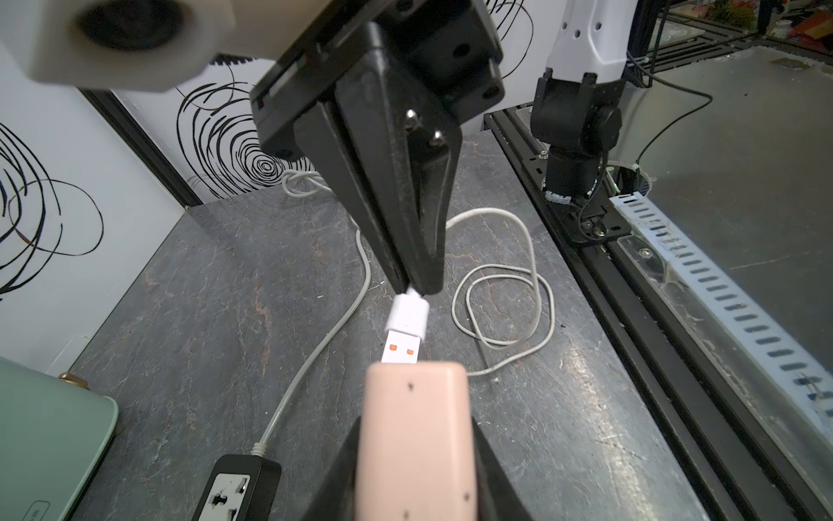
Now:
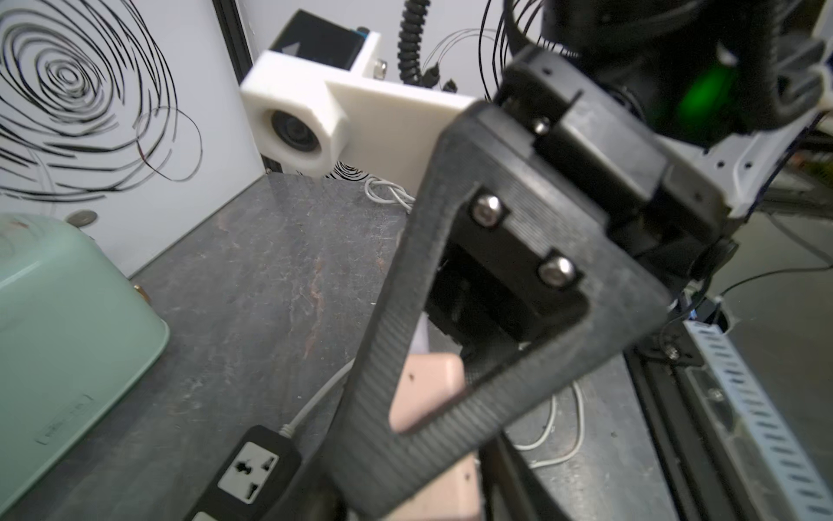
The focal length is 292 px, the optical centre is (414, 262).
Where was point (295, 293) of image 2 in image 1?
[240, 317]
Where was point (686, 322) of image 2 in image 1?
[612, 198]
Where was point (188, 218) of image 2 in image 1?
[114, 287]
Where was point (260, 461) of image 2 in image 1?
[234, 487]
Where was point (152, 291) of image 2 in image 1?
[94, 373]
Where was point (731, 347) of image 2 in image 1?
[653, 205]
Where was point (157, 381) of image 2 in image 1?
[121, 457]
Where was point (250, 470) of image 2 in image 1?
[226, 499]
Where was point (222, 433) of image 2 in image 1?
[199, 477]
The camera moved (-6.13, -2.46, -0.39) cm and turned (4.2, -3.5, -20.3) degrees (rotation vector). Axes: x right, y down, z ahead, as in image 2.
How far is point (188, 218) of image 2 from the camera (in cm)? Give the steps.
Same point in image 1: (114, 287)
Lens distortion: small
Without the rotation = (114, 287) rotated by (-4.2, 3.5, 20.3) degrees = (155, 210)
Disparity in x = 155 - 188 = -33 px
Pixels from centre = 155 - 414 = -259 px
Depth = (focal length * move right - pixels from centre * move ahead) / disparity = (292 * (-6.13) - (-259) * (-0.39)) / (-33) = (-1789.96 - 101.01) / (-33) = -1890.97 / (-33) = 57.3 cm
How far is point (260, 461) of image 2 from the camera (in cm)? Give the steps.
Same point in image 1: (234, 487)
Lens distortion: small, but non-square pixels can throw off triangulation
Depth by eye ~ 24.5 cm
